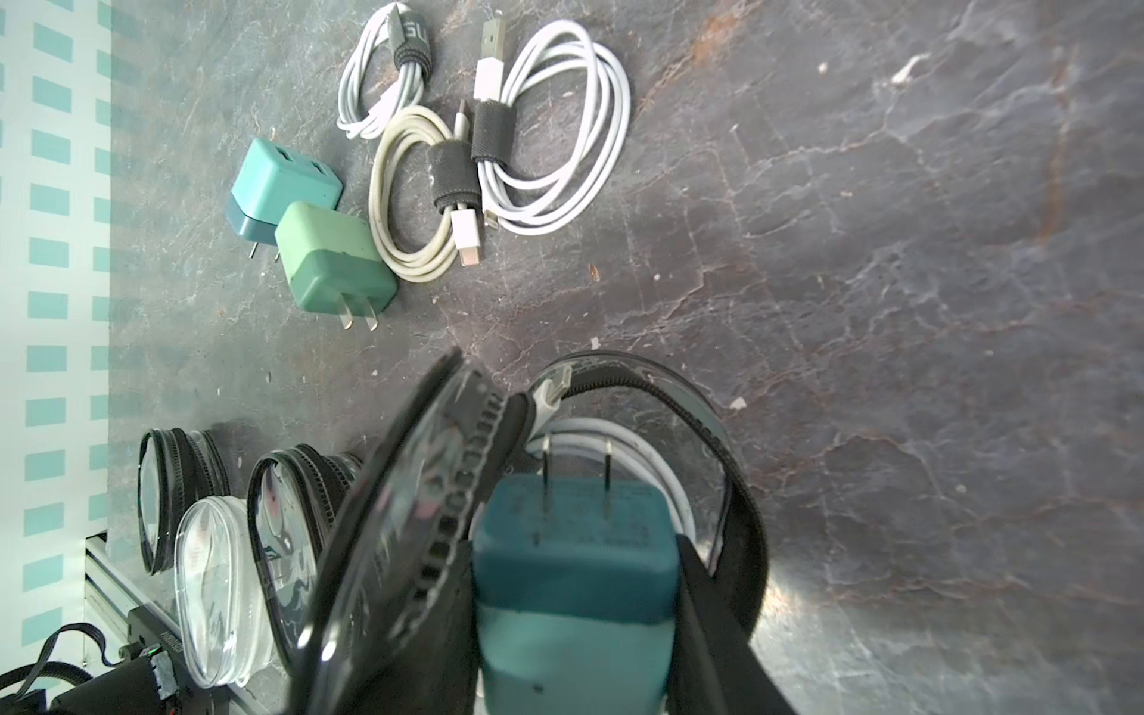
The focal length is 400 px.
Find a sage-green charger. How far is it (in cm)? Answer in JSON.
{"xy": [330, 266], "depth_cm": 17.9}
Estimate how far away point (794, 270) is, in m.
0.119
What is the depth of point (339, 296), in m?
0.186
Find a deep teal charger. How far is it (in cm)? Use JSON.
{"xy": [575, 557], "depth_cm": 7.6}
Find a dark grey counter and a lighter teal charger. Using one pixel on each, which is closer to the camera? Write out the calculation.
Dark grey counter: at (867, 246), depth ~ 11.0 cm
Lighter teal charger: at (282, 179), depth ~ 20.6 cm
Comparison: 11.0 < 20.6
Closer: dark grey counter
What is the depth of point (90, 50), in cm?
51.0
